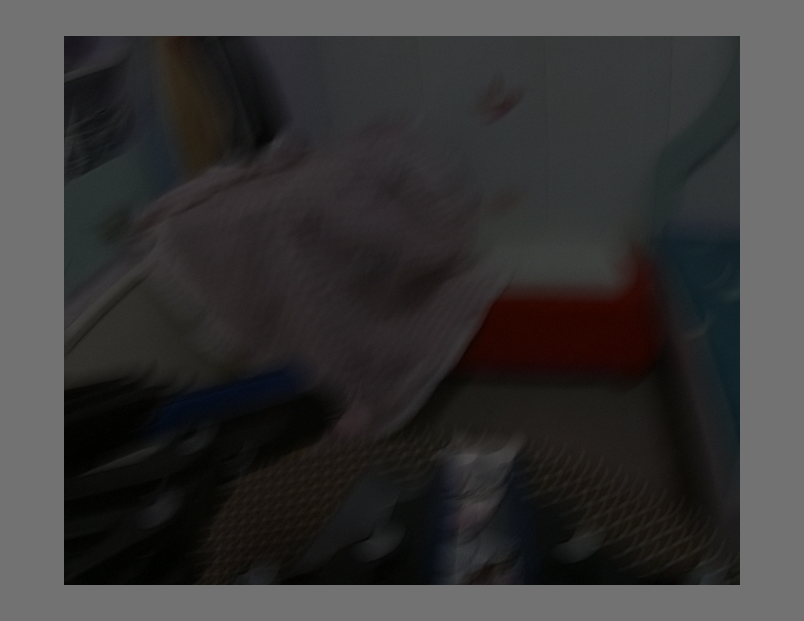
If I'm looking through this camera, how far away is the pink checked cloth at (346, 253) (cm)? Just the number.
85.5
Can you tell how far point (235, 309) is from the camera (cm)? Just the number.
86.0
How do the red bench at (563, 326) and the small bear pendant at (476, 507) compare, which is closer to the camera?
small bear pendant
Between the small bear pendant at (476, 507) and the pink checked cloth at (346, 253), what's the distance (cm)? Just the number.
77.9
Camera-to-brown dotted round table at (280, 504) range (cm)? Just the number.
31.4
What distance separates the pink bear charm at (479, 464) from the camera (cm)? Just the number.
11.8
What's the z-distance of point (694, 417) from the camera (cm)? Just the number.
70.3
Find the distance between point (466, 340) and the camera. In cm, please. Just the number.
116.7
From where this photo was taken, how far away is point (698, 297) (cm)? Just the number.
84.8
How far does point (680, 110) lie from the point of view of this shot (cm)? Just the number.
95.1
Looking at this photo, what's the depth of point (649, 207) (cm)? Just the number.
114.8
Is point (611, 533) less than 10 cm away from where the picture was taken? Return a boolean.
false
